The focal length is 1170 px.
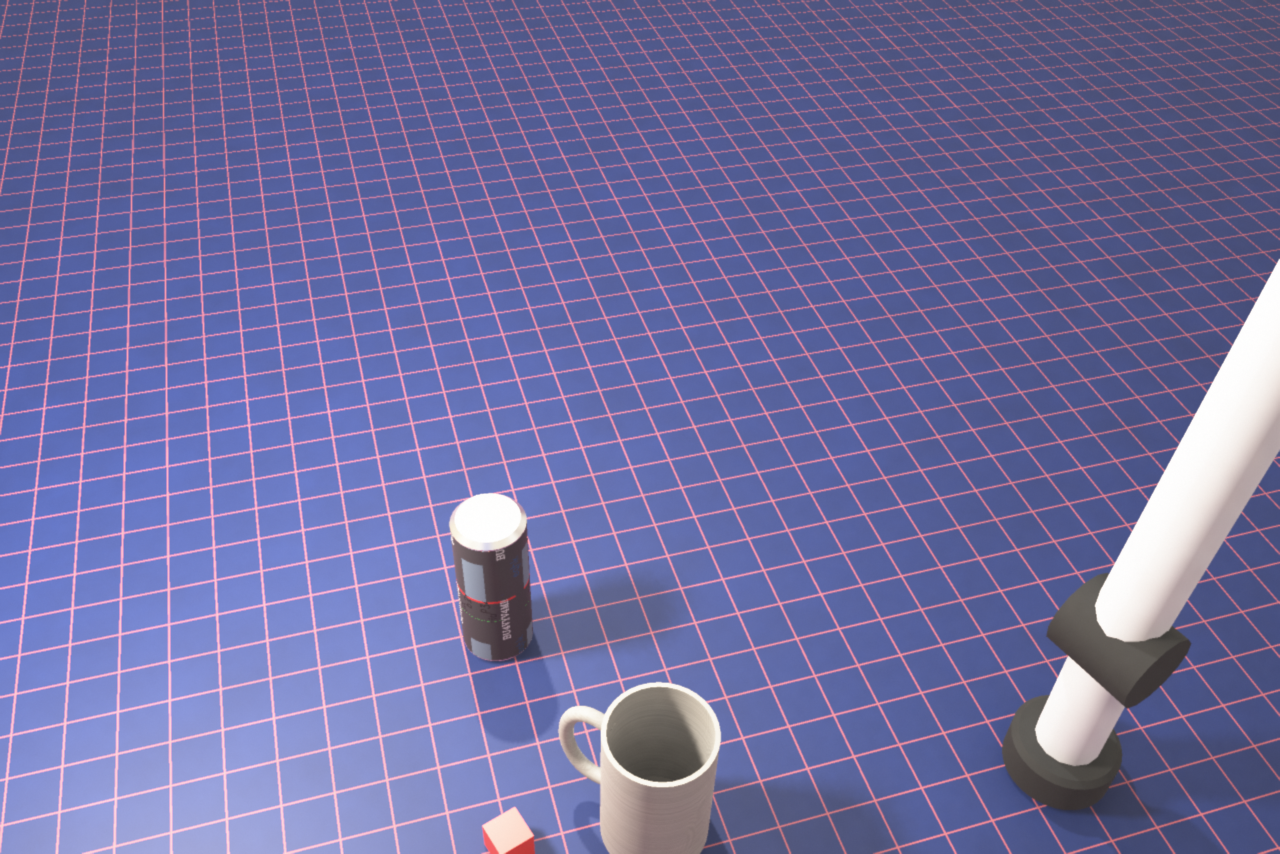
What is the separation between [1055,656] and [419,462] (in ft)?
1.806

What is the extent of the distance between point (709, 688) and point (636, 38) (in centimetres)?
109.3

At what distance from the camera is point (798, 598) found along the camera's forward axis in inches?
36.82

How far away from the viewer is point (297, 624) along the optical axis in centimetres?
90.3

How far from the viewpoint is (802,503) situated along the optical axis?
1012 mm

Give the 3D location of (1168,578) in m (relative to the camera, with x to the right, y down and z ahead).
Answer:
(0.301, 0.086, 0.667)

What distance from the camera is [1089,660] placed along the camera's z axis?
71.9 centimetres

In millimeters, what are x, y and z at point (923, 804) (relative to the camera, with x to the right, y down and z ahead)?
(195, 260, 807)

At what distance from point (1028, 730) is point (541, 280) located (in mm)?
673

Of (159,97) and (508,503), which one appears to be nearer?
(508,503)

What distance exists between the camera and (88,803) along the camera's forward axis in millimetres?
790

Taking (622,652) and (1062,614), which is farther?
(622,652)

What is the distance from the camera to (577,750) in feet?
2.563

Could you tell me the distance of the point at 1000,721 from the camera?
0.857m

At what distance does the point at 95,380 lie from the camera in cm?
110.2

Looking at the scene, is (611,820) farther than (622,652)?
No

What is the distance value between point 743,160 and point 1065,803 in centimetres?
87.4
